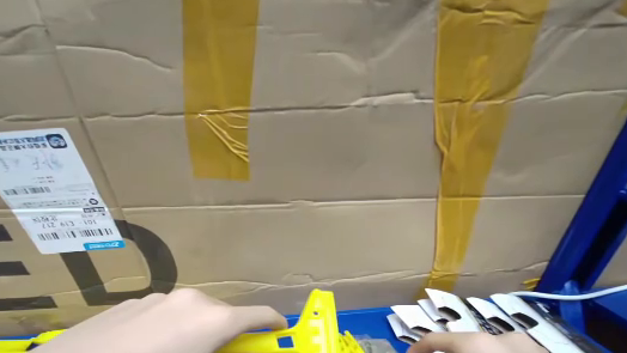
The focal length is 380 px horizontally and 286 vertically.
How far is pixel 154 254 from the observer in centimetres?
33.4

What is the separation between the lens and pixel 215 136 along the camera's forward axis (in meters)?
0.308

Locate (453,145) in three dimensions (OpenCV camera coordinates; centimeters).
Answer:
(11.5, -3.0, 35.2)

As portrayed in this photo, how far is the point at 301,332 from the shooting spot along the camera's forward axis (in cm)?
23.7

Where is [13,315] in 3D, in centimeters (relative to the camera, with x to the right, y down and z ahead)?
(-31.4, 18.1, 33.7)

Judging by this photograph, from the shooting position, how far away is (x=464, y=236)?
0.391 m

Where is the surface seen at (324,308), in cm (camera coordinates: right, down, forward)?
(1.0, 12.7, 26.4)

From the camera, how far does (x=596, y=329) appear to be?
40.2 centimetres

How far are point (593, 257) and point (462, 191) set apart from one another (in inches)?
7.49

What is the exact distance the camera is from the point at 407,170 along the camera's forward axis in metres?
0.353

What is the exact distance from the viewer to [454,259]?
39.9 centimetres

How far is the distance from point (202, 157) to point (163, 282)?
168 mm

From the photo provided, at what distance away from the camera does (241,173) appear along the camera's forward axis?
32.2 centimetres

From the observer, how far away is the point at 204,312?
0.554 ft

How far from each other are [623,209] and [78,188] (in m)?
0.484

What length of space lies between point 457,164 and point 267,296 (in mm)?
242
